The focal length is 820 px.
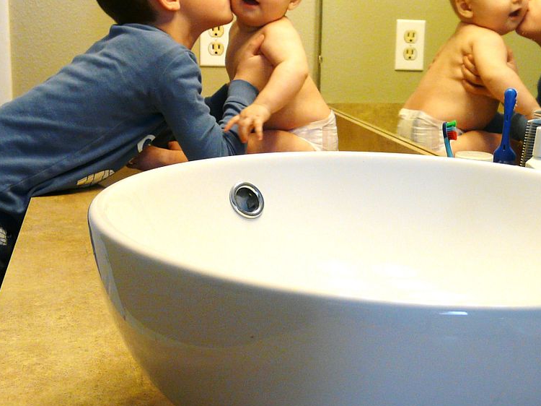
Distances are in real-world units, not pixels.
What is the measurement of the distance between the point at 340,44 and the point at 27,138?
2.53 feet

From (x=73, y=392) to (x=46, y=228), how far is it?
55 cm

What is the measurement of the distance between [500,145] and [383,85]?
2.23ft

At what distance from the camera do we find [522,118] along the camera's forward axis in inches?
41.3

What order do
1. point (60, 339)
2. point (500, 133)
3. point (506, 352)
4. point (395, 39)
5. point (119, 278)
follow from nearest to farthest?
point (506, 352)
point (119, 278)
point (60, 339)
point (500, 133)
point (395, 39)

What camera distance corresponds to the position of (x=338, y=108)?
1837 millimetres

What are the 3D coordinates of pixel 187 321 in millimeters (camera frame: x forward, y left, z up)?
(389, 38, -56)

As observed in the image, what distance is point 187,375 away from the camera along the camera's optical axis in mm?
412

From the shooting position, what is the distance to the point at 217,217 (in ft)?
2.37

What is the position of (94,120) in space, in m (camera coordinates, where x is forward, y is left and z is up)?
(1.35, 0.28, 0.13)

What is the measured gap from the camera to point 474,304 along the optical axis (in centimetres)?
33

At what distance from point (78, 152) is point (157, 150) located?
0.74 feet

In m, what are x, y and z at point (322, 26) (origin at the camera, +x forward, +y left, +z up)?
(1.86, -0.12, 0.40)

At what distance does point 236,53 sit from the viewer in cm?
175

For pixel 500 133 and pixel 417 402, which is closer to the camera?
pixel 417 402

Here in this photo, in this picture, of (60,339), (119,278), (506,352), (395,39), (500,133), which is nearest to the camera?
(506,352)

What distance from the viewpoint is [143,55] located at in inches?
53.7

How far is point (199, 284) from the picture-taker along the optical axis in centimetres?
37

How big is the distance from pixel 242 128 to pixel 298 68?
0.22m

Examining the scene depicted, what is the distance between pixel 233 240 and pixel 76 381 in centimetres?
18

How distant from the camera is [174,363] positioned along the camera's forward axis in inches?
16.3

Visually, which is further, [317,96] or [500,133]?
[317,96]

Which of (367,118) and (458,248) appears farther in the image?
(367,118)
